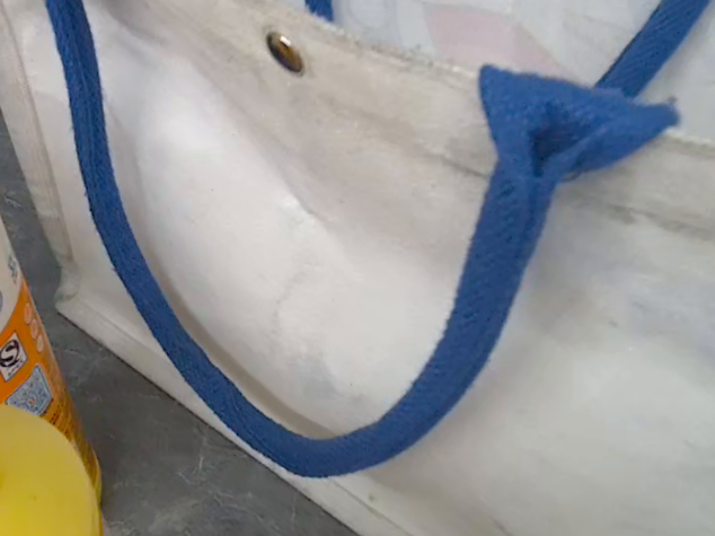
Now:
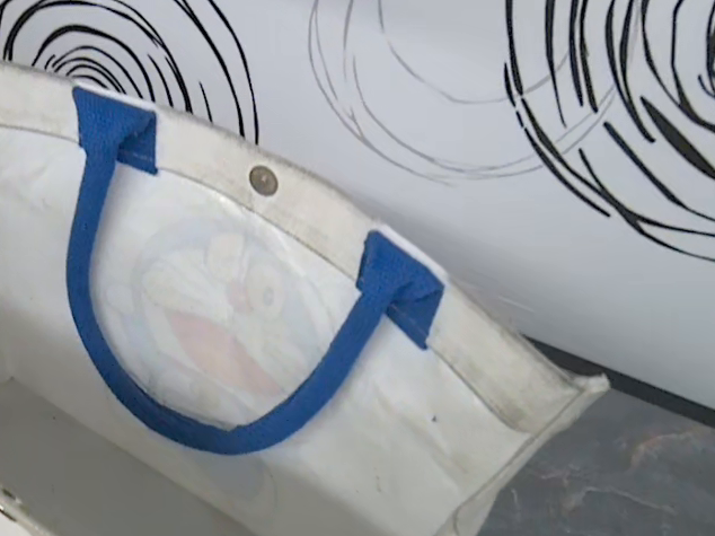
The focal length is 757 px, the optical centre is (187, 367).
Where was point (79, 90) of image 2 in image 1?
out of view
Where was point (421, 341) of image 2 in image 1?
out of view
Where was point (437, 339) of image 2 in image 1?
out of view
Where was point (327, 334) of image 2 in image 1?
out of view
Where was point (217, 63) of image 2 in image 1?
out of view
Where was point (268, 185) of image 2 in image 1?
out of view
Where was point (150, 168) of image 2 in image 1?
out of view
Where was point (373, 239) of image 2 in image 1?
out of view
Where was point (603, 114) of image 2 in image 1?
out of view
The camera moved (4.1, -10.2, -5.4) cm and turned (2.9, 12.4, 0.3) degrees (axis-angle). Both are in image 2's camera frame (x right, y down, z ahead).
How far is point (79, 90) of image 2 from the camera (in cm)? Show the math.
Match in image 1: out of view, so can't triangulate
Estimated depth ~ 33.2 cm
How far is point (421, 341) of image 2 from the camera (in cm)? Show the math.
Match in image 1: out of view, so can't triangulate
Estimated depth ~ 30.1 cm
